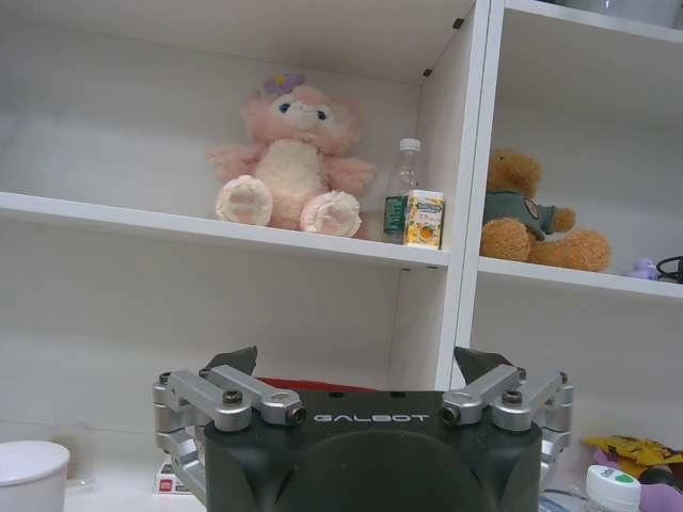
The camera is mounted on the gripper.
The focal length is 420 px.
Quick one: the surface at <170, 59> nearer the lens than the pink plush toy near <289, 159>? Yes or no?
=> No
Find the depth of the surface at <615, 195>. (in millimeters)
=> Somewhere near 802 millimeters.
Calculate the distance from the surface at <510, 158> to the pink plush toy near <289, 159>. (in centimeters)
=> It's about 36.1 centimeters.
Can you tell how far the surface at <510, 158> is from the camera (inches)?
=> 26.7 inches, roughly.
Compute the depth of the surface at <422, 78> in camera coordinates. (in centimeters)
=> Maybe 74.1 centimeters.
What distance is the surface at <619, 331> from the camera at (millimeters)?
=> That's 785 millimeters.
